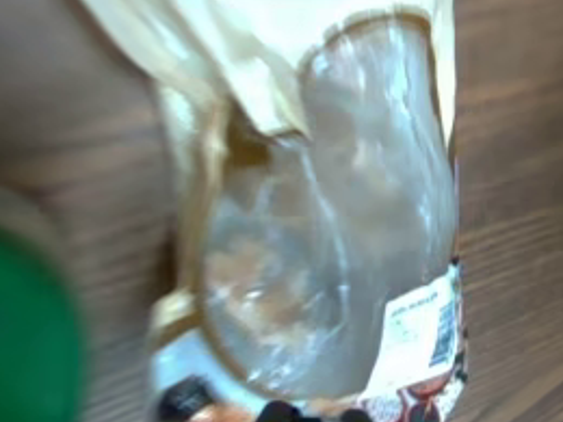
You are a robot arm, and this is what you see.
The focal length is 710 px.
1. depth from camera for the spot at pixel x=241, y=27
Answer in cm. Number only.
20.0
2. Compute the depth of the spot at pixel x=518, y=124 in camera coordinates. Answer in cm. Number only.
28.2
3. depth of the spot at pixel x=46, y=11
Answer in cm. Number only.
22.4
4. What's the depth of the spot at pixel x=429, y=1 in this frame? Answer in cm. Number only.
23.6
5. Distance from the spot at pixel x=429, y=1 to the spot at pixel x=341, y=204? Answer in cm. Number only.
7.8
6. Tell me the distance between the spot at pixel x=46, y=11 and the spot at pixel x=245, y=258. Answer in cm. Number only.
10.0
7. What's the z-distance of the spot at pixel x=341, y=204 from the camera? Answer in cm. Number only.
22.1
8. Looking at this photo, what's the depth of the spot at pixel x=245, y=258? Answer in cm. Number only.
21.8
